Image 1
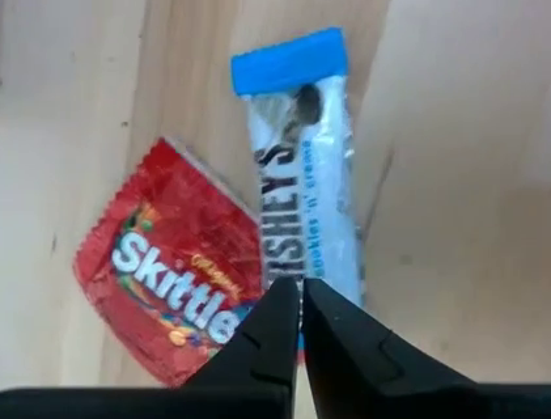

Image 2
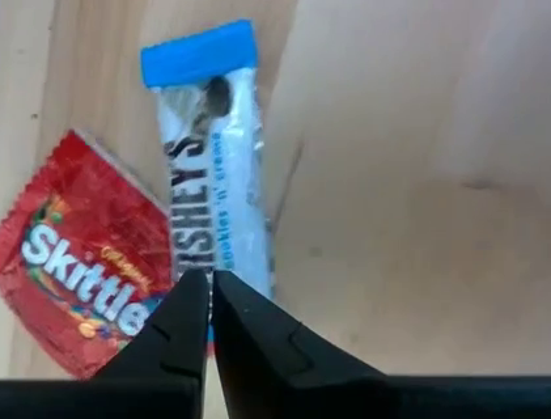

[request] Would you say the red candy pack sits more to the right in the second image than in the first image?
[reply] No.
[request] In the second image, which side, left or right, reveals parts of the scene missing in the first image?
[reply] Right.
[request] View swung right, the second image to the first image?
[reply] No.
